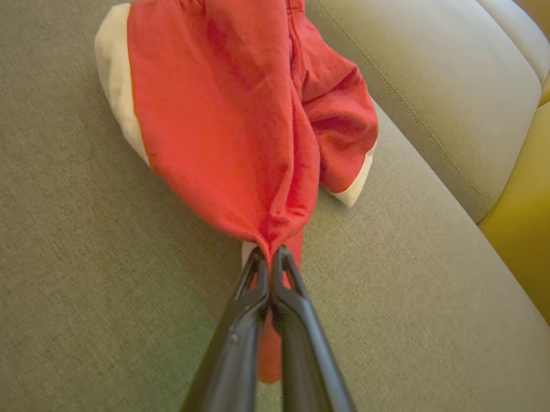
What's the camera depth reading for pixel (181, 100) (millimetres)? A rough figure will do. Digits only.
164
What's the spatial distance between pixel (226, 281) and pixel (181, 100) (millimetres)? A rough figure will do. Digits only.
118
Can you tell if pixel (181, 36) is more than 300 mm away from the camera? (Y/N)
N
Pick the farther one: pixel (364, 314) or pixel (226, 281).
pixel (364, 314)
Pixel (181, 36) from pixel (78, 336), distance (millimetres)? A rough figure will do. Digits only.
186
please estimate depth for pixel (418, 363)
Give it in millimetres. A rough figure will do. Digits only.
231
depth from camera for pixel (2, 257)
Give it in millimetres. A rough figure will do. Digits only.
142
Under 70 mm from the camera, pixel (78, 336)? (Y/N)
N
